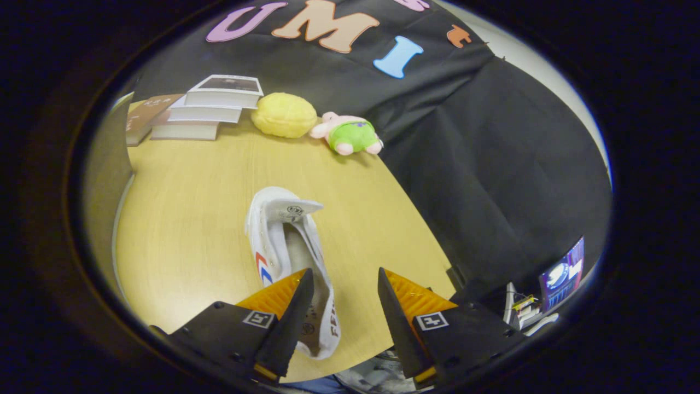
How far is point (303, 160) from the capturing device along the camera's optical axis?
14.54 inches

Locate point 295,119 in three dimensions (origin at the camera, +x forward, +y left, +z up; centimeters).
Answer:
(33.4, 12.8, 21.0)

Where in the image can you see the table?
(180, 230)

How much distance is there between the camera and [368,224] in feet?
1.126

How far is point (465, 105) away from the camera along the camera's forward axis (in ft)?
2.317

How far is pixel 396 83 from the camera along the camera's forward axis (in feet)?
2.152

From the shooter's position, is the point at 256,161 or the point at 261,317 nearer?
the point at 261,317

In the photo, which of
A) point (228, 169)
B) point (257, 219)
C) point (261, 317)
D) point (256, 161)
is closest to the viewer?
point (261, 317)

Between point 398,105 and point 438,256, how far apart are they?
0.820m

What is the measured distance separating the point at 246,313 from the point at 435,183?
3.182ft

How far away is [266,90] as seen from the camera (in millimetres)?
517

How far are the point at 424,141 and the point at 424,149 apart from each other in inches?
2.20

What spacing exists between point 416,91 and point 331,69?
45.8cm

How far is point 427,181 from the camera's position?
90.8 cm

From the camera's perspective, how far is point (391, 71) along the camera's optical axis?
0.598 metres

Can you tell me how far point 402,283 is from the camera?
0.384 feet

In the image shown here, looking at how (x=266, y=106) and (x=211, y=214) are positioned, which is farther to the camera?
(x=266, y=106)

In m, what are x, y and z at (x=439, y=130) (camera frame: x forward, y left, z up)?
(0.834, -0.470, 0.463)
